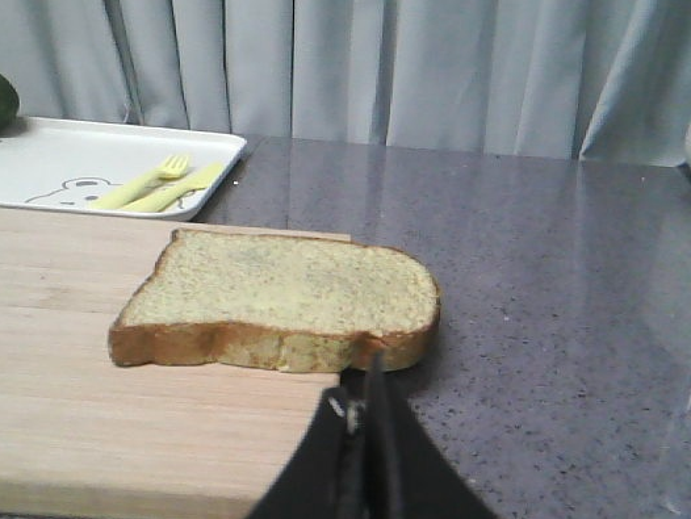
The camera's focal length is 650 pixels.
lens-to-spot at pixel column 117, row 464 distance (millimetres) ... 218
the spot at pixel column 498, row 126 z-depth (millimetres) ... 728
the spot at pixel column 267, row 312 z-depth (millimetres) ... 286
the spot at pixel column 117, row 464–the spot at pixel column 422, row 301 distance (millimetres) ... 153
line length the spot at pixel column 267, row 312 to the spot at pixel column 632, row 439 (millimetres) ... 164
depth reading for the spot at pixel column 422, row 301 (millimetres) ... 309
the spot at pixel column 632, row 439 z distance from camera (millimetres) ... 272
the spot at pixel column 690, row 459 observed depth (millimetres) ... 263
